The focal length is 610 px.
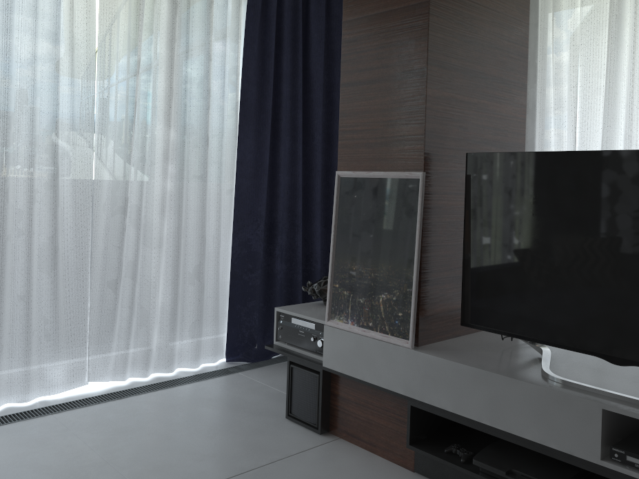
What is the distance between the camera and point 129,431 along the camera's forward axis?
2.84m

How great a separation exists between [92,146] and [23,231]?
551 millimetres

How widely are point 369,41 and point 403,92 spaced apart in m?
0.32

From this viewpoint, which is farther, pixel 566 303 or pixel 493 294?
pixel 493 294

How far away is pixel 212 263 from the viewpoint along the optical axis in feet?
12.5

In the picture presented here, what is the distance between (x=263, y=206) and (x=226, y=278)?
0.51m

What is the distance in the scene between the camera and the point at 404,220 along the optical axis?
2492 mm

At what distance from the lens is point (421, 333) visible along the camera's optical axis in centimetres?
250

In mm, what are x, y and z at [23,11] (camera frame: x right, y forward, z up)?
(-1469, 2930, 1130)

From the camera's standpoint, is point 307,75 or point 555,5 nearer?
point 555,5

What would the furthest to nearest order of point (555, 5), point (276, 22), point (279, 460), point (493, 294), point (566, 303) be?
1. point (276, 22)
2. point (555, 5)
3. point (279, 460)
4. point (493, 294)
5. point (566, 303)

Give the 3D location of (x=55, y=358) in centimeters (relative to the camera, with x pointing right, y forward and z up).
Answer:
(-135, 318, -60)

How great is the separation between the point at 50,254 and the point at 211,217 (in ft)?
3.25

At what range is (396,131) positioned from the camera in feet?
8.29

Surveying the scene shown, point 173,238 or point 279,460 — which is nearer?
point 279,460

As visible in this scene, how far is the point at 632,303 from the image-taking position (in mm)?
2019

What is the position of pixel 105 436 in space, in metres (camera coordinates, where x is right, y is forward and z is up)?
(-0.94, 2.77, -0.86)

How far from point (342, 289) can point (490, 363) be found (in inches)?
28.8

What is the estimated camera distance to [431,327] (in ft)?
8.34

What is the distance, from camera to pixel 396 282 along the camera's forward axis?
2.52m

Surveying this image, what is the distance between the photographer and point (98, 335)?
11.0 feet

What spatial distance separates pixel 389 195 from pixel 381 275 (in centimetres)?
34

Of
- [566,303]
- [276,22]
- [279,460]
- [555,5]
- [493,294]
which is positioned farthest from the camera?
[276,22]
